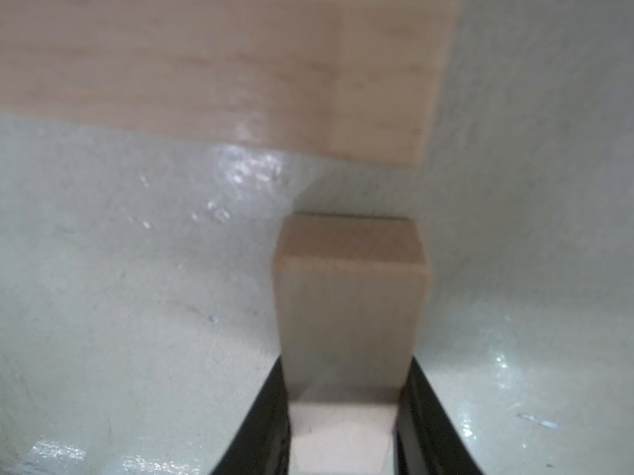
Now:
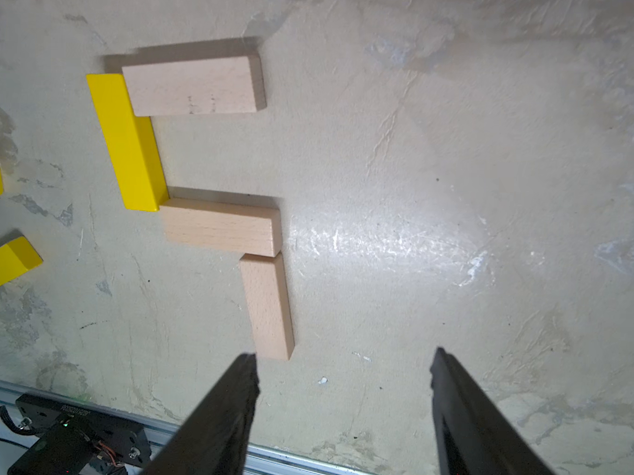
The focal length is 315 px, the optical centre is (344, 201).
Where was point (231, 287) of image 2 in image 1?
[186, 272]
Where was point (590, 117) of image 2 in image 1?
out of view
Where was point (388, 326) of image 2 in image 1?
out of view
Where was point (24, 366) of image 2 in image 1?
out of view
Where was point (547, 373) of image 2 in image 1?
out of view
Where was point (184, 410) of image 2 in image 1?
out of view
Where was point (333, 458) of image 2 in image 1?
out of view
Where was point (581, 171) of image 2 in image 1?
out of view
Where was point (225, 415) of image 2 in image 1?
on the gripper
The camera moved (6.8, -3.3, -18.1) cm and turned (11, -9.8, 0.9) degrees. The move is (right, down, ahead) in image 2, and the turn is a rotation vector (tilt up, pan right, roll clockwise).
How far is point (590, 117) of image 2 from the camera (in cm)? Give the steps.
Same point in image 1: out of view, so can't triangulate
Estimated depth ≈ 16.2 cm
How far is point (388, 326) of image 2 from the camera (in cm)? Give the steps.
Same point in image 1: out of view, so can't triangulate
Estimated depth ≈ 24.2 cm
